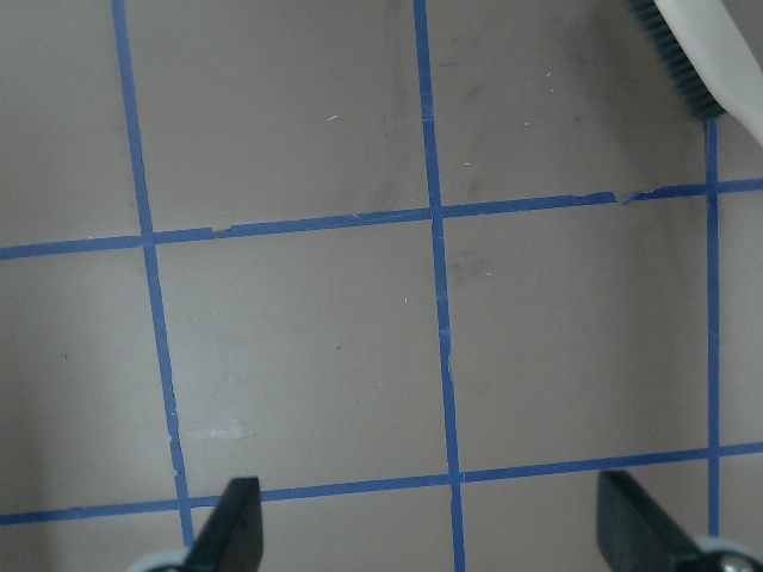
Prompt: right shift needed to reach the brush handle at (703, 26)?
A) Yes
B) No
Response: A

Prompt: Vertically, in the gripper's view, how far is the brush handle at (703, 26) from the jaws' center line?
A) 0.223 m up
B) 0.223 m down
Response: A

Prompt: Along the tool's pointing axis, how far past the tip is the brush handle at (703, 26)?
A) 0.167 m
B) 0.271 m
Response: B

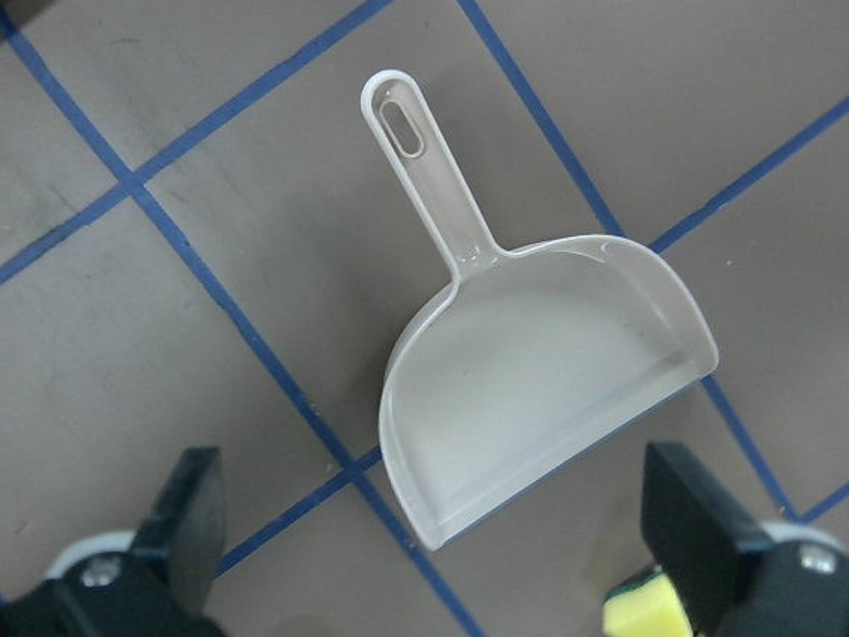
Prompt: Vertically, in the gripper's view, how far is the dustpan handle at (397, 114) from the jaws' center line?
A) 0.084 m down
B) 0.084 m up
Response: B

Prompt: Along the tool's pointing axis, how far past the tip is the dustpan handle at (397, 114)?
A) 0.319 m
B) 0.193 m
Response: A

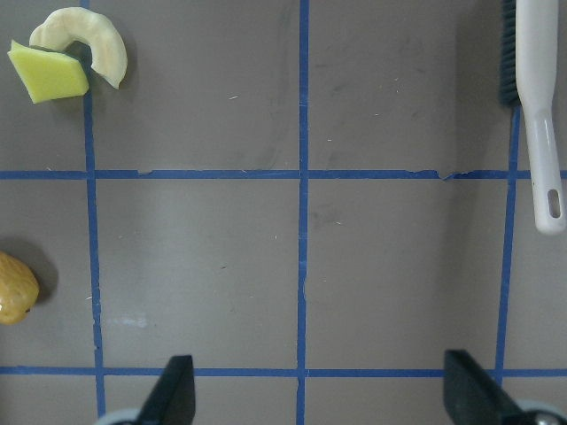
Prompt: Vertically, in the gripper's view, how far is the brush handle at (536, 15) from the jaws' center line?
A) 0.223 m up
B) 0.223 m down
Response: A

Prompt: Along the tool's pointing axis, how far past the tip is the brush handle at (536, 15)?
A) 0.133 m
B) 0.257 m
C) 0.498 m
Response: B

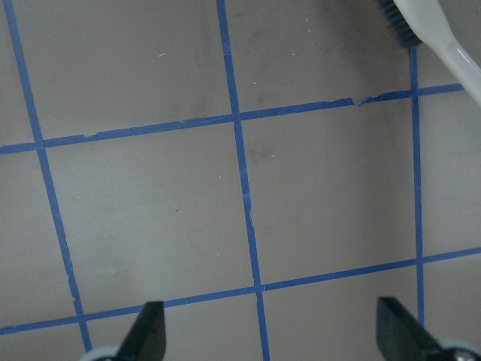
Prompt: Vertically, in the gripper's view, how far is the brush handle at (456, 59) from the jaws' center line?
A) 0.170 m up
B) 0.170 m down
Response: A

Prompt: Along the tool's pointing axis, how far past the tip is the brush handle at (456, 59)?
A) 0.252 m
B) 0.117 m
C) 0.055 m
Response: A

